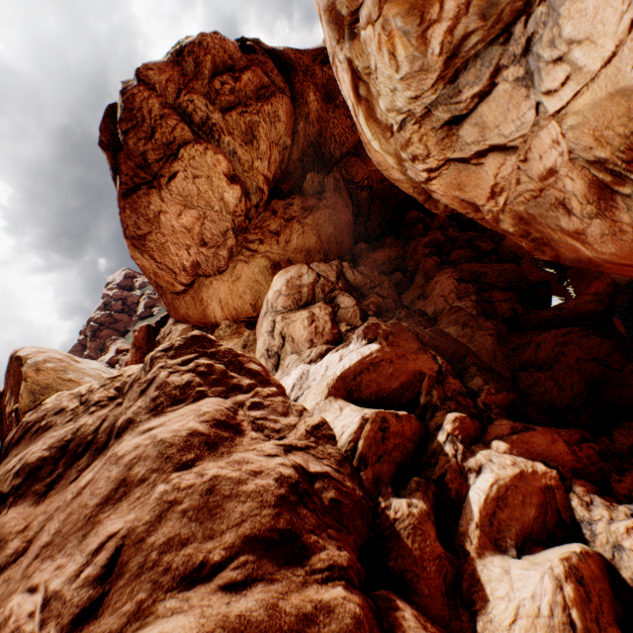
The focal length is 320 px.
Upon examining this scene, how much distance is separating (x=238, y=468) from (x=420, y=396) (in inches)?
330

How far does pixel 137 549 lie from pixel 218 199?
975 inches

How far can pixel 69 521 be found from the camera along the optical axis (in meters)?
9.14

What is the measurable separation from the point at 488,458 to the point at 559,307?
62.9ft

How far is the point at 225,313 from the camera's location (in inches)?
1308

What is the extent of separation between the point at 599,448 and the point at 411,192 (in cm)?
1461

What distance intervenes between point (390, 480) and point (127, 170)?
102 feet

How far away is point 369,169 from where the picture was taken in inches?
1351

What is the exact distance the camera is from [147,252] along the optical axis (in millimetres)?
29375

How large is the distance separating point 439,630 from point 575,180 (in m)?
12.0

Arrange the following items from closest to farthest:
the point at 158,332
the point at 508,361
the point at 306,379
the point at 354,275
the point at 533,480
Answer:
the point at 533,480, the point at 306,379, the point at 508,361, the point at 354,275, the point at 158,332

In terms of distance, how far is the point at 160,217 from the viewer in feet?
88.5

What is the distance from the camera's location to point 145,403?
41.9 feet

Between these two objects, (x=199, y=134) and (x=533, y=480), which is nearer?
(x=533, y=480)

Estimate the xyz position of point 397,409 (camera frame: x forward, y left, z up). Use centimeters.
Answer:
(1416, -361, -418)

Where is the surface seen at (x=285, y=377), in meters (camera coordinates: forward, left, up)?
(18.39, 1.81, -3.53)

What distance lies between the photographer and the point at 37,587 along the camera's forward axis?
7758mm

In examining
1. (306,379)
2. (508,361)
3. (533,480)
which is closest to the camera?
(533,480)

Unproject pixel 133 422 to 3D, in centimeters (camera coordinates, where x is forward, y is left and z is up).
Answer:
(1220, 707, -410)

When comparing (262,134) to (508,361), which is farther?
(262,134)

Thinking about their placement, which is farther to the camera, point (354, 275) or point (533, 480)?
point (354, 275)

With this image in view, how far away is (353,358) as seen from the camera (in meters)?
14.2

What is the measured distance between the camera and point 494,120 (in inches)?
360
